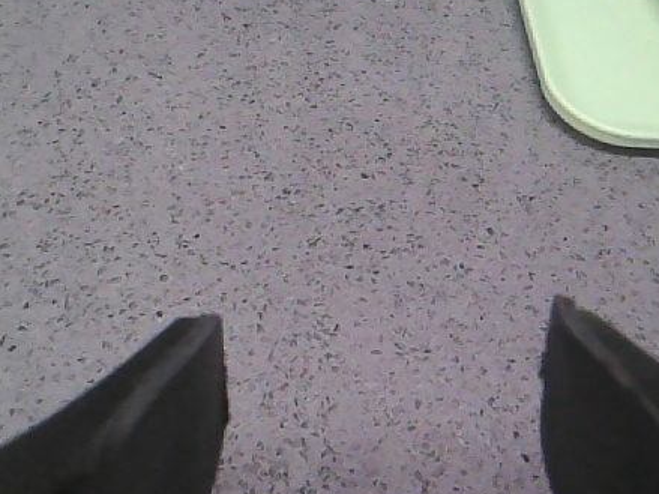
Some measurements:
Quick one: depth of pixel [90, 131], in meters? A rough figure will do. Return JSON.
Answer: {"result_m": 0.29}
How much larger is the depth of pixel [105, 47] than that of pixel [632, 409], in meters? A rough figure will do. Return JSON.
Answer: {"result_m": 0.23}
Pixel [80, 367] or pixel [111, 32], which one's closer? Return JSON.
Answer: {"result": "pixel [80, 367]"}
